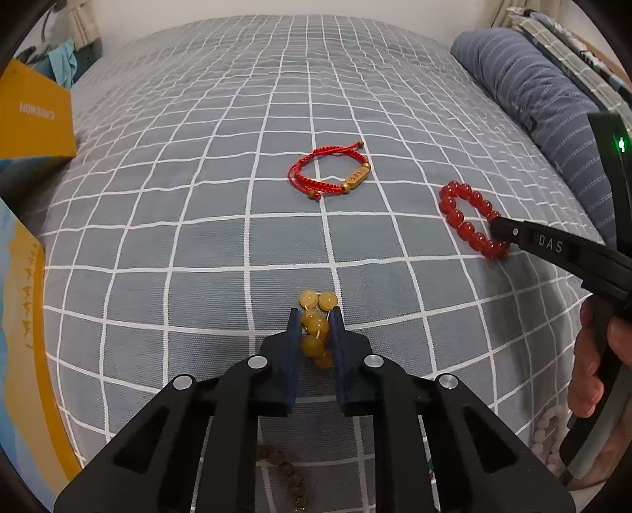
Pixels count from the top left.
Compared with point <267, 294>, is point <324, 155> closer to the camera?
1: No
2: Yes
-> 1: No
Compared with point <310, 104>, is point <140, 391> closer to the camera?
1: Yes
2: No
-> 1: Yes
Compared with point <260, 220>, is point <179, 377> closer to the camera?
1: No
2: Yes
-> 2: Yes
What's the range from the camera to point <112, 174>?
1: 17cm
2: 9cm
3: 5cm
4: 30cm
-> 1: 17cm
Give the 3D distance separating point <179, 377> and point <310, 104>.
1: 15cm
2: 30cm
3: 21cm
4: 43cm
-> 2: 30cm
